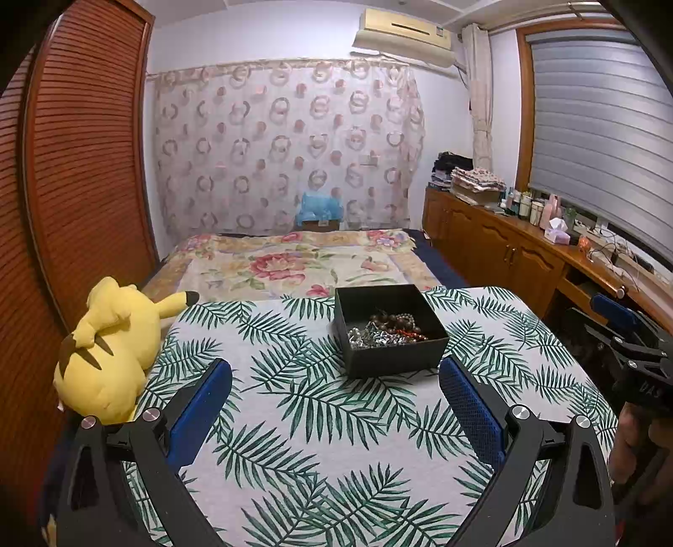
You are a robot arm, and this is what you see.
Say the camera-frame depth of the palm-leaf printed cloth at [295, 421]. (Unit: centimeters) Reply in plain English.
About 25.6cm.
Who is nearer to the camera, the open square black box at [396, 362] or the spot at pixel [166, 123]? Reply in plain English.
The open square black box at [396, 362] is nearer.
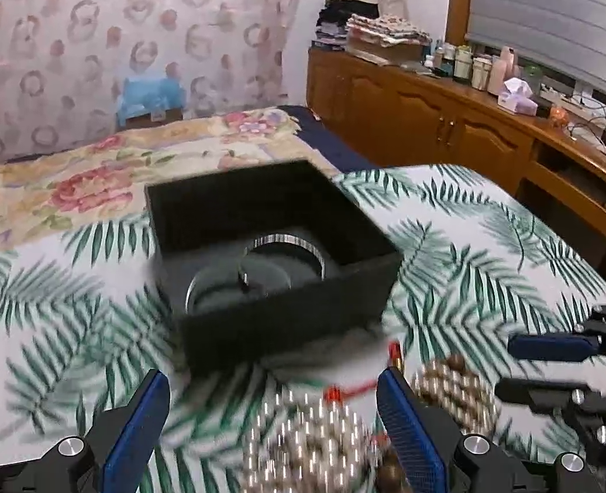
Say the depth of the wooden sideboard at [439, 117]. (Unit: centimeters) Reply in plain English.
About 137.6cm.
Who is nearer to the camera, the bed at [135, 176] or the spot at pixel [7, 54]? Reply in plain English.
The bed at [135, 176] is nearer.
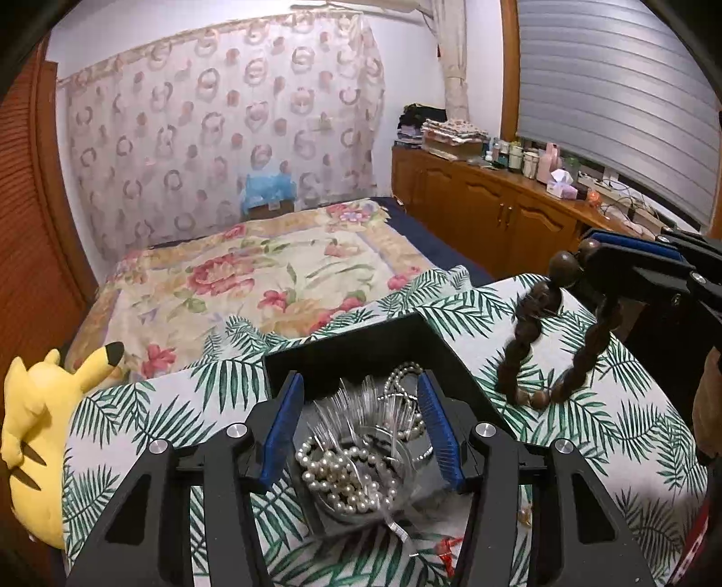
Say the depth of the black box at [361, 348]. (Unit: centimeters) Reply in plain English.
About 21.1cm.
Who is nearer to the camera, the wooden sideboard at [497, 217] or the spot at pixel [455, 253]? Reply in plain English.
The spot at pixel [455, 253] is nearer.
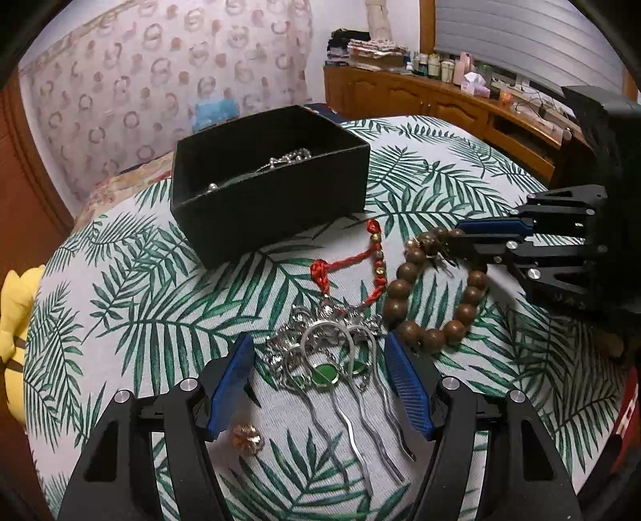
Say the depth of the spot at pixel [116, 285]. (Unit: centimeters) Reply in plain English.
About 15.5cm.
